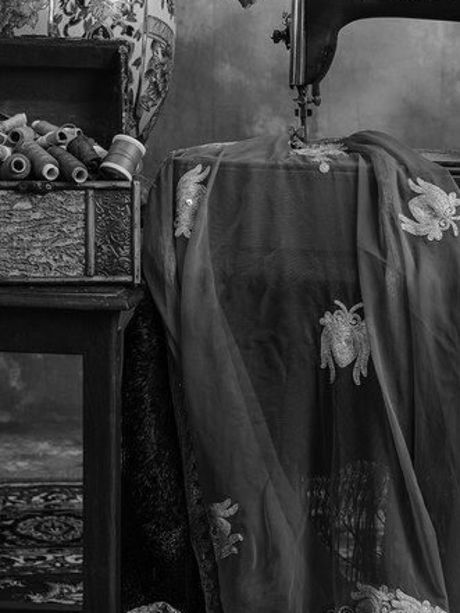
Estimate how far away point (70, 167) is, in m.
2.188
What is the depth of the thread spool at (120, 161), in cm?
222.7
